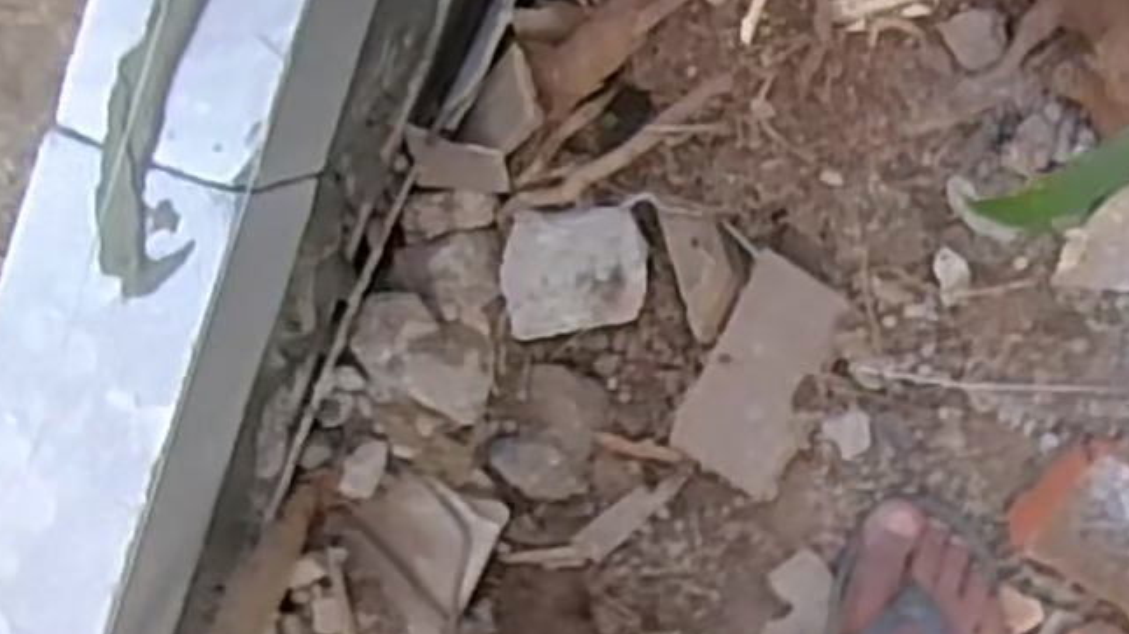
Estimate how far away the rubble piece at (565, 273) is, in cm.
89.1
